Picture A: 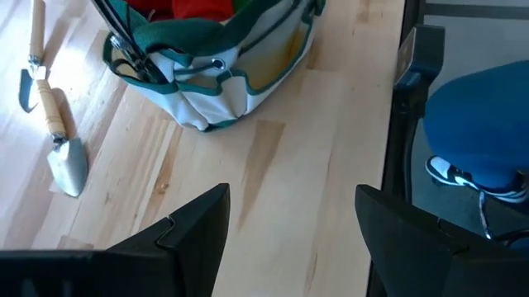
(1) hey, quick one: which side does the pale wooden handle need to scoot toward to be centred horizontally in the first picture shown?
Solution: right
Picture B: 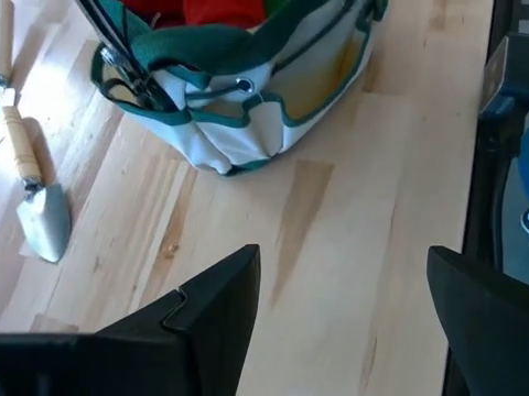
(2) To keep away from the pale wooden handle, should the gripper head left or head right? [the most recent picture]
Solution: right
